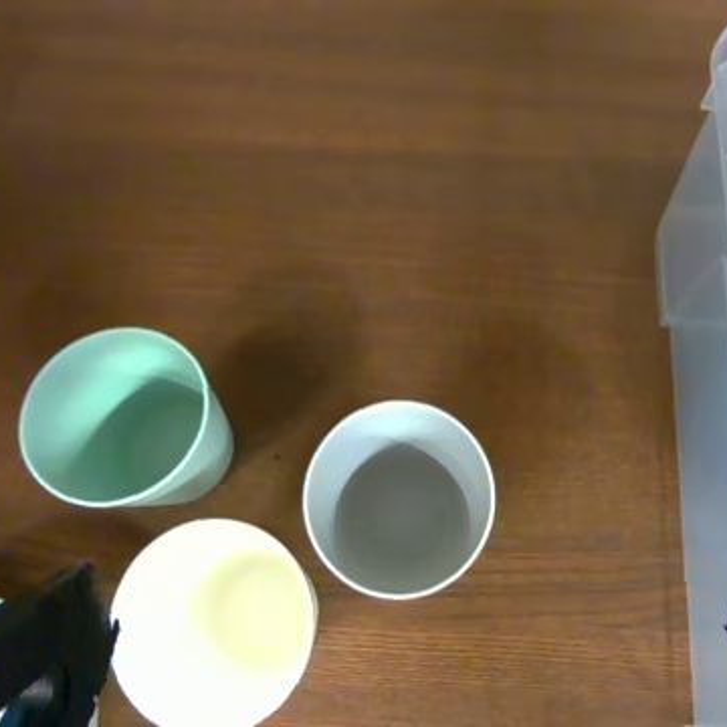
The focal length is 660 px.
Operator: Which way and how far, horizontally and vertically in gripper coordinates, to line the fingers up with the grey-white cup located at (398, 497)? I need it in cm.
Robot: 1.4 left and 13.9 down
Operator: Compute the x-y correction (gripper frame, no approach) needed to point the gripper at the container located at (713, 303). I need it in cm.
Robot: 12.0 right and 2.4 down
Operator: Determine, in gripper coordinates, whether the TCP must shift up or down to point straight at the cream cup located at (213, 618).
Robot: down
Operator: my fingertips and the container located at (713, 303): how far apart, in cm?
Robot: 22.1
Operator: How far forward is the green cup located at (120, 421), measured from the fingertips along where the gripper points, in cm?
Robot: 21.8
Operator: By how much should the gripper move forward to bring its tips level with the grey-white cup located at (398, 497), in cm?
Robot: 20.5
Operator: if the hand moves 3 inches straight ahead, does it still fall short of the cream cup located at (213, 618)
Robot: Yes
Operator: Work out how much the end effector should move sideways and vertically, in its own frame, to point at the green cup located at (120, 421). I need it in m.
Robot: 0.157 left and 0.101 down
